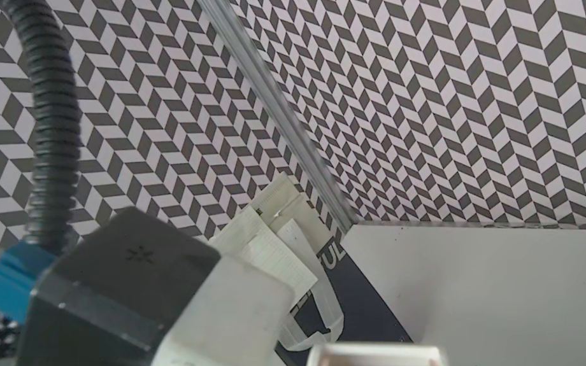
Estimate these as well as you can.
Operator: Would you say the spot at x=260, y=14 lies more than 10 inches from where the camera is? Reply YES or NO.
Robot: YES
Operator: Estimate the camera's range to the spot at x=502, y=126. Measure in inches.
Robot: 20.0
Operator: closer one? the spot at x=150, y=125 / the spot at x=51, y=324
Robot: spot at x=51, y=324
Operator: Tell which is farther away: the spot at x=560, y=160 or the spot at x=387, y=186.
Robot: spot at x=387, y=186
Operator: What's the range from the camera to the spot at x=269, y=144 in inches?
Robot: 31.2
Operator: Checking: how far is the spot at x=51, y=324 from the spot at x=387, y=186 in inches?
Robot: 26.5
